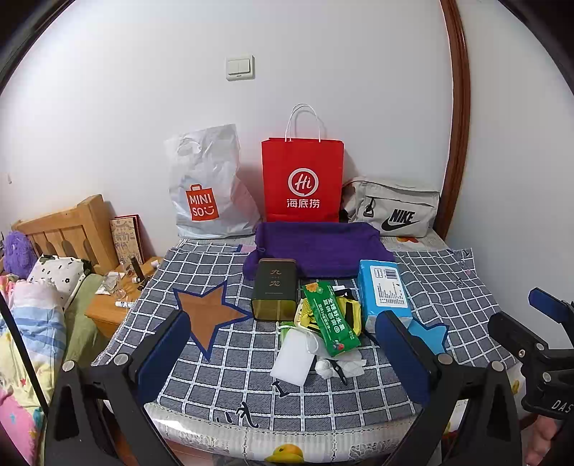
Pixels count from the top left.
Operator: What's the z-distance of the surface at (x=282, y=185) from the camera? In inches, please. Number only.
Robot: 24.2
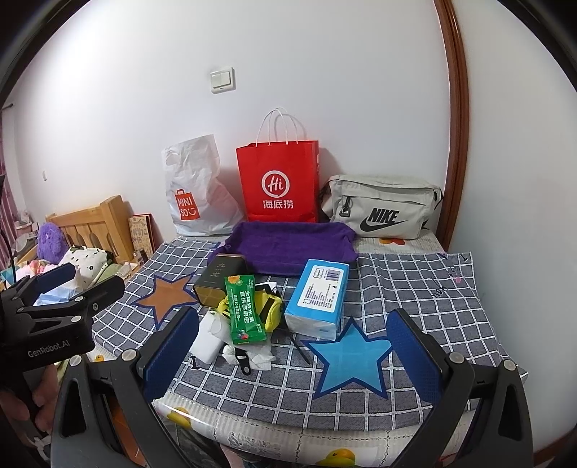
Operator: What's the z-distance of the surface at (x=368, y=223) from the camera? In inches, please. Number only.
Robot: 24.7
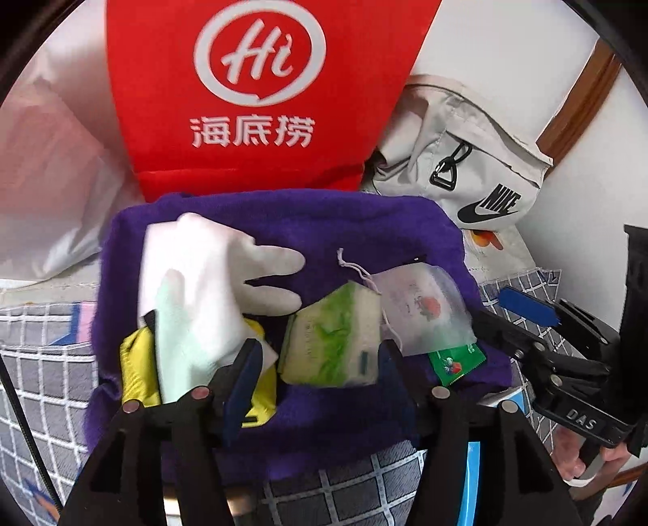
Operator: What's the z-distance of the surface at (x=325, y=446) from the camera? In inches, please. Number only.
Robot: 5.1
